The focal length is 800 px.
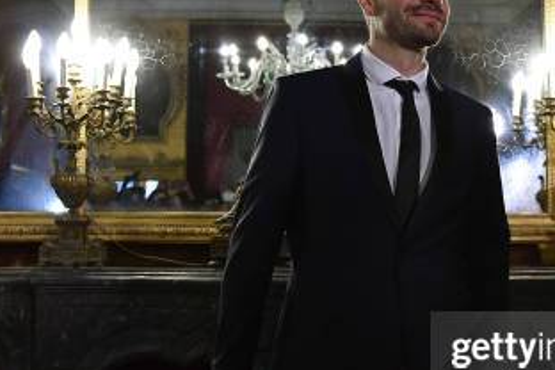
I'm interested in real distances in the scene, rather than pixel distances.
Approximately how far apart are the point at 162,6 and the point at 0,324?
1.19 meters

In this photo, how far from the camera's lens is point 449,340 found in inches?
53.3

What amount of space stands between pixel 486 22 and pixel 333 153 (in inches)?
63.0

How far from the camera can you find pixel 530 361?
226 centimetres

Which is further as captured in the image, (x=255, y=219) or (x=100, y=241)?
(x=100, y=241)

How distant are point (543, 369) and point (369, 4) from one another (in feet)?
4.42

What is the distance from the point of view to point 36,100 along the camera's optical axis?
8.09 feet

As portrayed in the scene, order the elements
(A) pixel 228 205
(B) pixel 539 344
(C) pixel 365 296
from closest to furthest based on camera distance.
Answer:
(C) pixel 365 296, (B) pixel 539 344, (A) pixel 228 205

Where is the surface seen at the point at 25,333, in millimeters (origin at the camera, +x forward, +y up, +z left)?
(2303, -423, 711)

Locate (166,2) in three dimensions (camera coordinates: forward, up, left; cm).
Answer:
(280, 61, 37)

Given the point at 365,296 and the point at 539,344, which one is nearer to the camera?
the point at 365,296

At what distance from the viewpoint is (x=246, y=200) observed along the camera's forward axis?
1.41 m

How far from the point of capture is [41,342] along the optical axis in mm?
2296

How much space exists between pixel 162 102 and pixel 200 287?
76 cm

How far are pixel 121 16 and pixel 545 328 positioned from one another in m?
1.72

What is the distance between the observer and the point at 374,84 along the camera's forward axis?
1451mm

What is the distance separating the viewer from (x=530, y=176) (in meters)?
2.69

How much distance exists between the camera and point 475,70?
8.99 feet

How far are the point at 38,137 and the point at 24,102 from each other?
0.14 metres

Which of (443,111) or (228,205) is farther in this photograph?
(228,205)

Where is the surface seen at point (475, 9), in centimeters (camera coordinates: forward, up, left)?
(277, 60, -68)

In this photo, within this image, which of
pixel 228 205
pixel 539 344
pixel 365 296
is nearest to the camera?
pixel 365 296

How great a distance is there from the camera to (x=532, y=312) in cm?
226
